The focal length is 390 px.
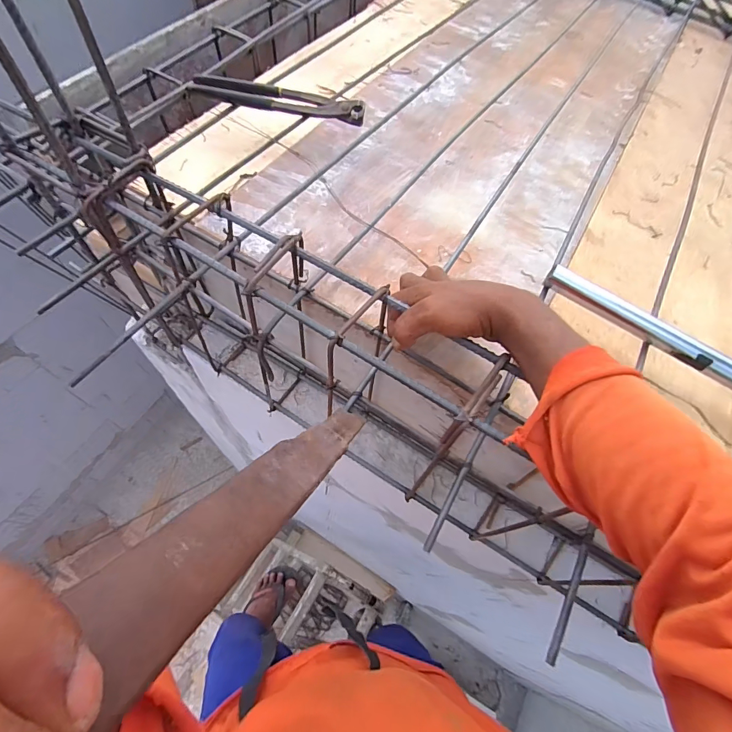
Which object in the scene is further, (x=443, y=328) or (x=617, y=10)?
(x=617, y=10)

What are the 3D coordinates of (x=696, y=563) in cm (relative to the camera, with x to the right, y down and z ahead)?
(17.2, 10.3, 20.4)

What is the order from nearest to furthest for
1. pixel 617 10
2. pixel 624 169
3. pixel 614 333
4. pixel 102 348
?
pixel 614 333
pixel 624 169
pixel 617 10
pixel 102 348

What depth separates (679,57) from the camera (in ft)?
2.473

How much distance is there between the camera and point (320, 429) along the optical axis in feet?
0.929

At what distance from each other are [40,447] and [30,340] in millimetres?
620

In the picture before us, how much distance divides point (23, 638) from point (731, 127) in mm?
1020

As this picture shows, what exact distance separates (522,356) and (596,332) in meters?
0.210

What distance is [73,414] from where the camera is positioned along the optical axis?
6.416 feet

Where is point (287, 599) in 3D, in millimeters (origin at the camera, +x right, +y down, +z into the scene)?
(-227, 674, 1131)

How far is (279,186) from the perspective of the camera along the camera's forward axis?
19.82 inches

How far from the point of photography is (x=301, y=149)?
0.534 m

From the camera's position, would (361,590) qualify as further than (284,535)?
No

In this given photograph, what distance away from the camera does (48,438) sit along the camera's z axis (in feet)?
6.140

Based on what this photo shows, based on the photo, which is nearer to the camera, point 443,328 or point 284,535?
point 443,328

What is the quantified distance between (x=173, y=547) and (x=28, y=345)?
1.902 m

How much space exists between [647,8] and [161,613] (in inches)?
49.06

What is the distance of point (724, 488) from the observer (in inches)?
8.31

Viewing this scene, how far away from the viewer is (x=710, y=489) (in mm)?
211

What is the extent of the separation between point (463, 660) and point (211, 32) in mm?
2866

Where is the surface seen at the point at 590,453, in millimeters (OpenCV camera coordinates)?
(146, 57, 254)

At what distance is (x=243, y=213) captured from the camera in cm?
46.9

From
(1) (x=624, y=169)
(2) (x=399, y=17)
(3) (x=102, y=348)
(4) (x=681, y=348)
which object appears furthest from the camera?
(3) (x=102, y=348)
